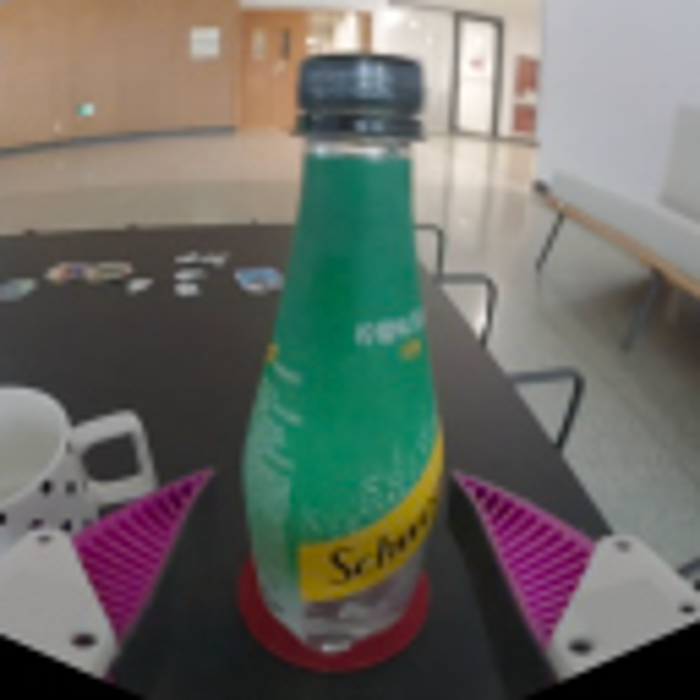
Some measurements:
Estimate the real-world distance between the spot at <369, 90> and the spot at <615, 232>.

Approximately 59.2 in.

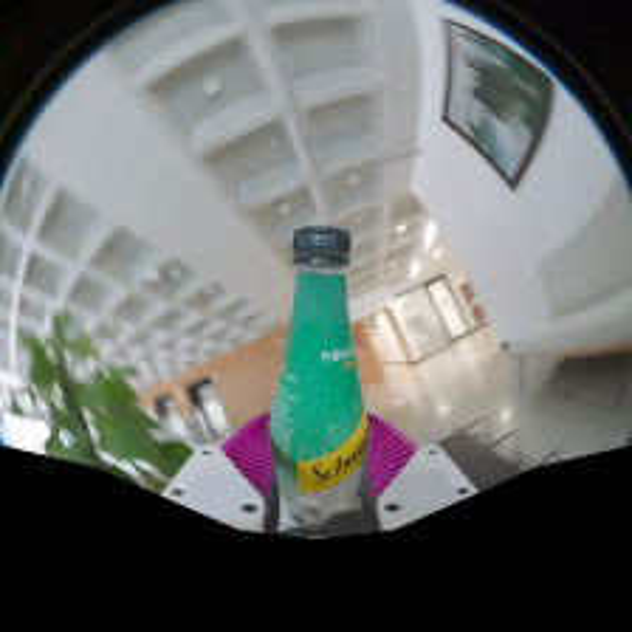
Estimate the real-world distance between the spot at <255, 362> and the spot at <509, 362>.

Approximately 289.2 in.

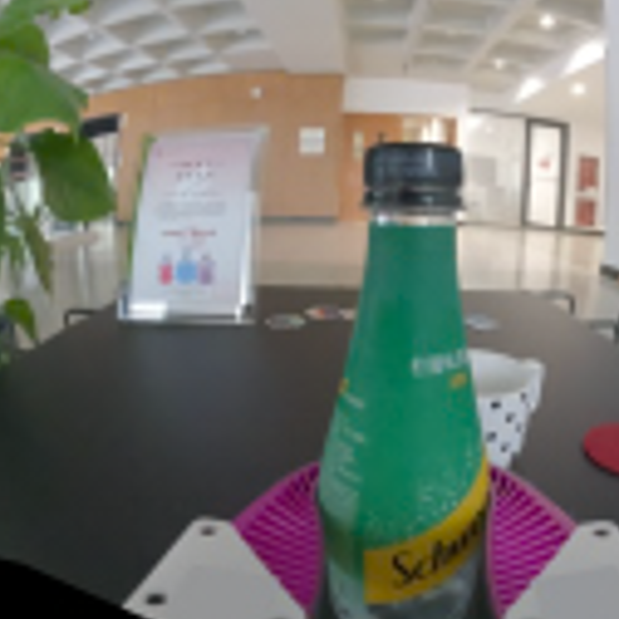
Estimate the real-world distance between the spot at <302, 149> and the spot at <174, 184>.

Approximately 280.2 in.

